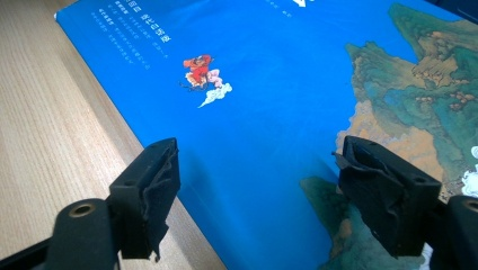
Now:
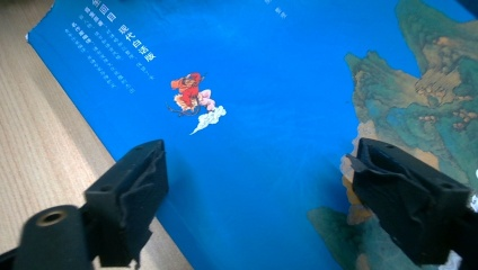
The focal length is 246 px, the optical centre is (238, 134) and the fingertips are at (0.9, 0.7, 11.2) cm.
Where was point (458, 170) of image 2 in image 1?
[452, 147]
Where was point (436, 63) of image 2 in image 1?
[432, 51]
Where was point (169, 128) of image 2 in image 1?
[180, 102]
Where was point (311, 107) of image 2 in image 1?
[309, 88]
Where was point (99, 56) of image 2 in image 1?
[119, 36]
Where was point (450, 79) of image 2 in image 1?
[446, 65]
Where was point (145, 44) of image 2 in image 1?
[162, 27]
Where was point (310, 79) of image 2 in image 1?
[309, 61]
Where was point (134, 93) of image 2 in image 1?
[149, 69]
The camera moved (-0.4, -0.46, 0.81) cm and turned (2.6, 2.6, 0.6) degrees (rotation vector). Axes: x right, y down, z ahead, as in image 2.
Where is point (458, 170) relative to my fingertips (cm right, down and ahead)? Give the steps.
Same point in image 1: (452, 147)
Lens distortion: small
With the camera's turn undone = (452, 147) rotated by (-2.6, -2.6, -0.6) degrees = (434, 155)
Disparity in x = 434 - 458 = -24 px
Pixels from centre = 434 - 238 = 196 px
Depth = (focal length * move right - pixels from centre * move ahead) / disparity = (246 * (-0.4) - 196 * 0.81) / (-24) = (-98.4 - 158.76) / (-24) = -257.16 / (-24) = 10.7 cm
Right of the camera = (x - centre x) * depth / focal length = (458 - 238) * 10.7 / 246 = 9.6 cm
Down from the camera = (y - centre y) * depth / focal length = (170 - 134) * 10.7 / 246 = 1.6 cm
Offset = (right, down, depth) - fingertips = (9.6, 1.6, 10.7) - (0.9, 0.7, 11.2) = (8.7, 0.9, -0.5) cm
If I closed now, would that point be between the fingertips? no
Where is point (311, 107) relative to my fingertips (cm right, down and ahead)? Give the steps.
Same point in image 1: (309, 88)
Lens distortion: small
With the camera's turn undone = (309, 88) rotated by (-2.6, -2.6, -0.6) degrees = (296, 99)
Disparity in x = 296 - 311 = -15 px
Pixels from centre = 296 - 238 = 58 px
Depth = (focal length * move right - pixels from centre * move ahead) / disparity = (246 * (-0.4) - 58 * 0.81) / (-15) = (-98.4 - 46.98) / (-15) = -145.38 / (-15) = 9.7 cm
Right of the camera = (x - centre x) * depth / focal length = (311 - 238) * 9.7 / 246 = 2.9 cm
Down from the camera = (y - centre y) * depth / focal length = (107 - 134) * 9.7 / 246 = -1.1 cm
Offset = (right, down, depth) - fingertips = (2.9, -1.1, 9.7) - (0.9, 0.7, 11.2) = (2.0, -1.8, -1.5) cm
If I closed now, would that point be between the fingertips? no
